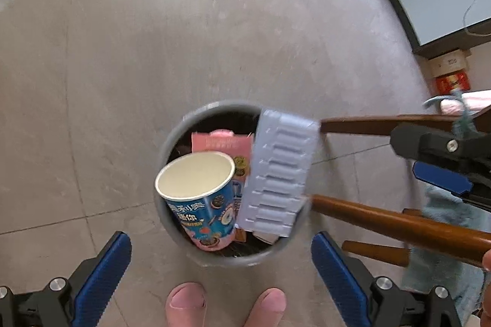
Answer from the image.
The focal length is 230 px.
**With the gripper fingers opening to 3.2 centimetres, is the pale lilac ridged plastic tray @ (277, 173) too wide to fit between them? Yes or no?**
yes

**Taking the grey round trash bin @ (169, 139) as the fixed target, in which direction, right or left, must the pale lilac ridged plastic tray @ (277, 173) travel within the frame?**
left

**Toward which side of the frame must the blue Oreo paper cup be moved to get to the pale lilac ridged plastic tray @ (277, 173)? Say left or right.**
right

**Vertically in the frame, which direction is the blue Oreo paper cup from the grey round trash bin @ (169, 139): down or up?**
down

